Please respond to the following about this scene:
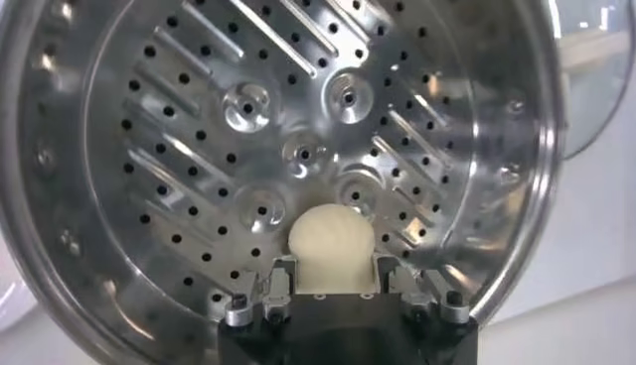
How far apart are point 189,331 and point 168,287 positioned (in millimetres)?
34

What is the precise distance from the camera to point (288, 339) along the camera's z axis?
136 mm

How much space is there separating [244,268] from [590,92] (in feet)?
1.782

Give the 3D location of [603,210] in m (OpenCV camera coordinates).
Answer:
(0.447, 0.039, 0.518)

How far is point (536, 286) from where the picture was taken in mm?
506

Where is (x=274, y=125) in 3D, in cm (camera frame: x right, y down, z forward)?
(-3.2, -4.2, 22.6)

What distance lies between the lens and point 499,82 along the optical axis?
22.7cm

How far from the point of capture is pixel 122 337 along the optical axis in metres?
0.169

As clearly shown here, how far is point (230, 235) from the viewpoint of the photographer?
0.232 m

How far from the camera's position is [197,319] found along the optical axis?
233mm

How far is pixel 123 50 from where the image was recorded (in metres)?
0.197

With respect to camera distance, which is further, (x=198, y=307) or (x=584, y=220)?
(x=584, y=220)

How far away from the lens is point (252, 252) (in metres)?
0.239

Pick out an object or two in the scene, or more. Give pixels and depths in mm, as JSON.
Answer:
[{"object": "bun", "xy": [329, 243], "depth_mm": 230}, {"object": "perforated tray", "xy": [298, 119], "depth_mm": 229}]

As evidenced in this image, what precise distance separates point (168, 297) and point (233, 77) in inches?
6.17

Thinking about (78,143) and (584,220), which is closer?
(78,143)

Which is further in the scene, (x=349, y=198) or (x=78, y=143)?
(x=349, y=198)

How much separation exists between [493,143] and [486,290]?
108 millimetres
